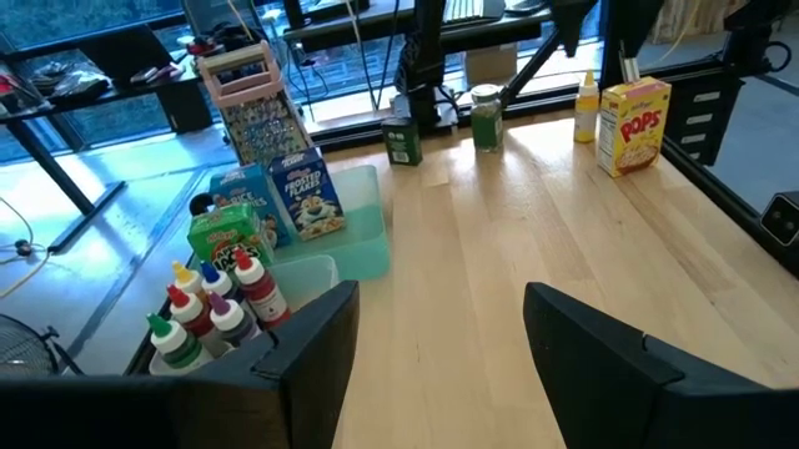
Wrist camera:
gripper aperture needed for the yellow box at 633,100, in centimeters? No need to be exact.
8cm
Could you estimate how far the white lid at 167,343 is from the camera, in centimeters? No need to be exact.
38cm
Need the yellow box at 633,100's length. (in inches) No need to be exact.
5in
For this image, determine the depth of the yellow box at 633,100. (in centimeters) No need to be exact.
52cm
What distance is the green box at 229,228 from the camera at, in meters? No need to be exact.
0.47m
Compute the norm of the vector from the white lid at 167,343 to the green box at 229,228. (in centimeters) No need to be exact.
14cm
